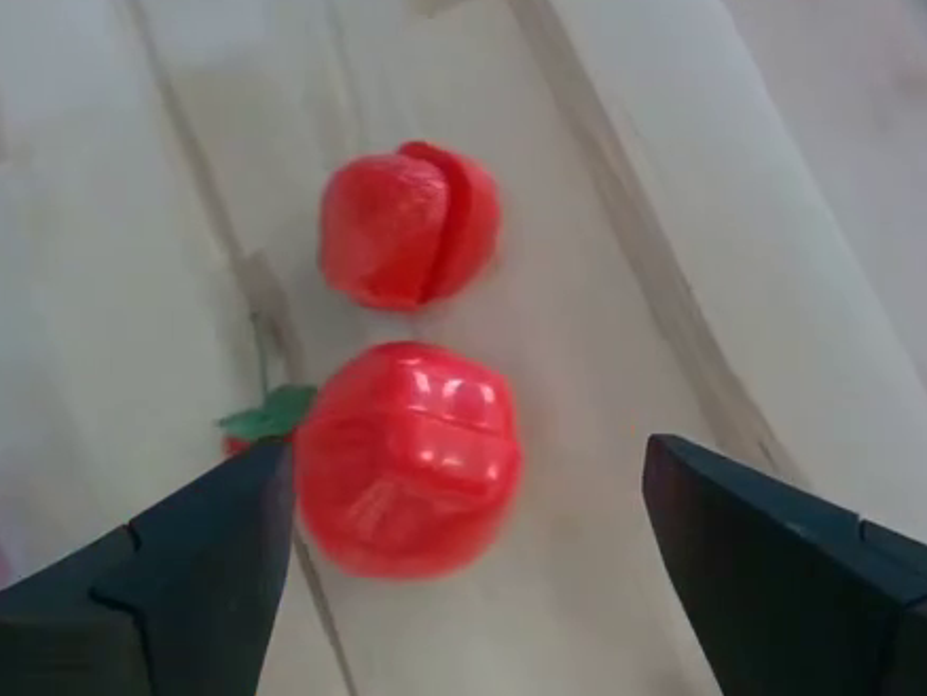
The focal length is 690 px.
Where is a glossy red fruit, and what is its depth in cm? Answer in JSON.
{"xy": [407, 434], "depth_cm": 14.5}
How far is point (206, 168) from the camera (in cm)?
21.6
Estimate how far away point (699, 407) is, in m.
0.19
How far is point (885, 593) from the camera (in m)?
0.06
